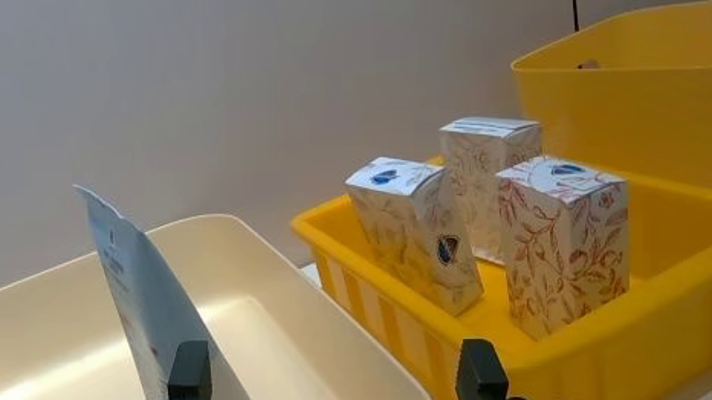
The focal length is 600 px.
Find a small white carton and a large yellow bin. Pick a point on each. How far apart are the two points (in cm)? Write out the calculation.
Small white carton: pixel (413, 225), depth ≈ 35.5 cm
Large yellow bin: pixel (680, 92), depth ≈ 38.3 cm
Gap in the image plane ≈ 19.7 cm
Depth gap = 38.3 - 35.5 = 2.8 cm
Straight-line distance = √(gap in the image plane² + depth gap²) = √(19.7² + 2.8²) = 19.9 cm
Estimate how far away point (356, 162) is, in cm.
52.4
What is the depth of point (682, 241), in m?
0.341
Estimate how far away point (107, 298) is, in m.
0.463
